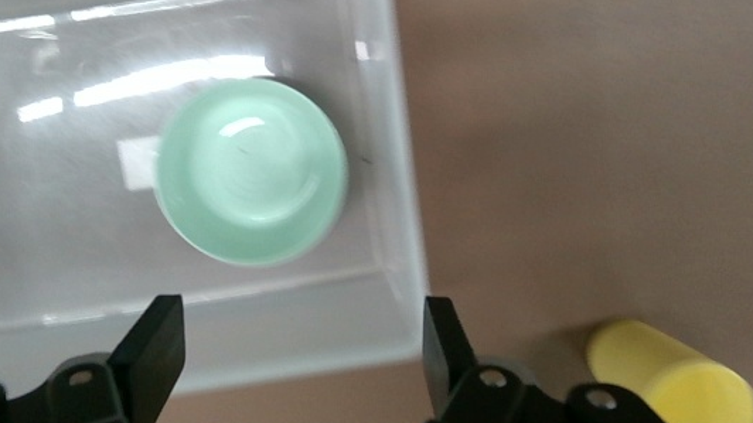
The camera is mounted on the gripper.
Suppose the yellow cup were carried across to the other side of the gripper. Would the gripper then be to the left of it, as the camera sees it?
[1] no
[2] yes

1

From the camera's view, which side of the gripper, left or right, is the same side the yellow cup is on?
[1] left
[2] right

2

